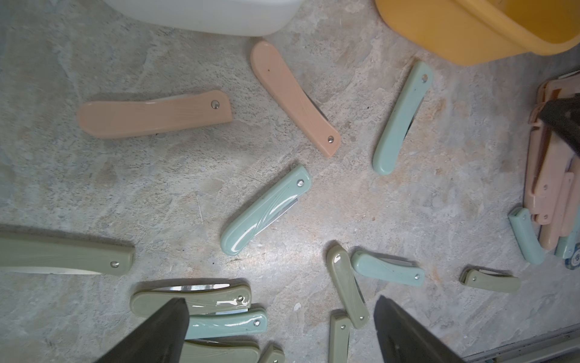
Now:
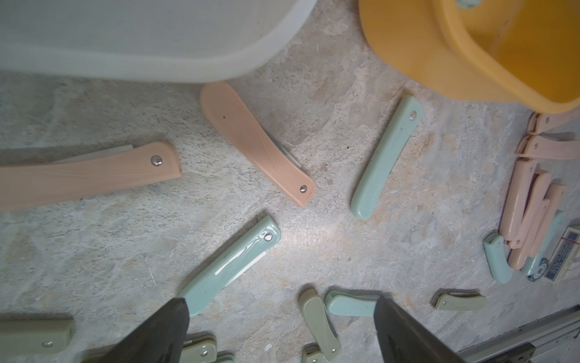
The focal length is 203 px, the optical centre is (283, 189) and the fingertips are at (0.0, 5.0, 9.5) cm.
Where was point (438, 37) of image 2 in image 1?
out of view
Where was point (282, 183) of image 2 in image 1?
[313, 133]
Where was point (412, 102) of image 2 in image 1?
[423, 66]
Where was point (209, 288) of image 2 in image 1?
[247, 230]
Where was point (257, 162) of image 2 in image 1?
[293, 111]
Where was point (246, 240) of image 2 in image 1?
[280, 185]
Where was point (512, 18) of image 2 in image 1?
out of view
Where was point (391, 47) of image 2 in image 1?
[401, 13]
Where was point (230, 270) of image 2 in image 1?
[265, 215]
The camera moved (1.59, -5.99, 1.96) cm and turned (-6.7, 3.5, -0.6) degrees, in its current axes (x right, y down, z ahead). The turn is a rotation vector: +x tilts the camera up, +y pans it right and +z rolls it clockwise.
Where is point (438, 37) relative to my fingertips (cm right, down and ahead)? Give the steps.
In image 1: out of view, so can't triangulate
Depth ≈ 9.0 cm
Right of the camera ≈ 6.9 cm
Down from the camera ≈ -6.3 cm
From the fingertips = (right, down, depth) - fingertips = (6.9, -6.3, 9.0) - (0.0, 5.0, 9.5) = (6.9, -11.3, -0.5) cm
Between the fingers? no
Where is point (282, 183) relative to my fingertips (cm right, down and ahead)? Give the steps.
In image 1: (313, 133)
Lens distortion: small
With the camera's turn undone = (313, 133) rotated by (6.7, -3.5, 0.6) degrees = (302, 107)
Disparity in y = 107 - 183 = -76 px
Pixels from centre = 107 - 189 = -82 px
Depth = (focal length × move down - pixels from centre × move ahead) / disparity = (203 × (-5.99) - (-82) × 1.96) / (-76) = (-1215.97 - (-160.72)) / (-76) = -1055.25 / (-76) = 13.9 cm
Right of the camera = (x - centre x) × depth / focal length = (282 - 283) × 13.9 / 203 = -0.1 cm
Down from the camera = (y - centre y) × depth / focal length = (183 - 189) × 13.9 / 203 = -0.4 cm
From the fingertips = (right, down, depth) - fingertips = (-0.1, -0.4, 13.9) - (0.0, 5.0, 9.5) = (-0.1, -5.4, 4.4) cm
Between the fingers? no
